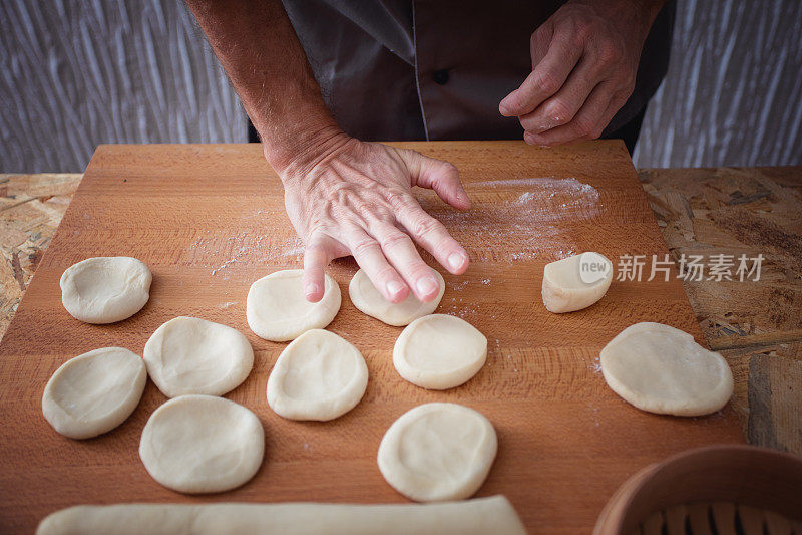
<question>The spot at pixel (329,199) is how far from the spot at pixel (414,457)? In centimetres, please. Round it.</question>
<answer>26</answer>
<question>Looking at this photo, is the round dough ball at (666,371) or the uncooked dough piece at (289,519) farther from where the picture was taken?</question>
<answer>round dough ball</answer>
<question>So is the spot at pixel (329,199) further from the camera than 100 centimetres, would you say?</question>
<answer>no</answer>
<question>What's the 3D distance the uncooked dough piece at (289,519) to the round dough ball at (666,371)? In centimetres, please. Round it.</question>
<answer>30</answer>
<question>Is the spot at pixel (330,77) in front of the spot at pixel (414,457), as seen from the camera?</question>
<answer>no</answer>
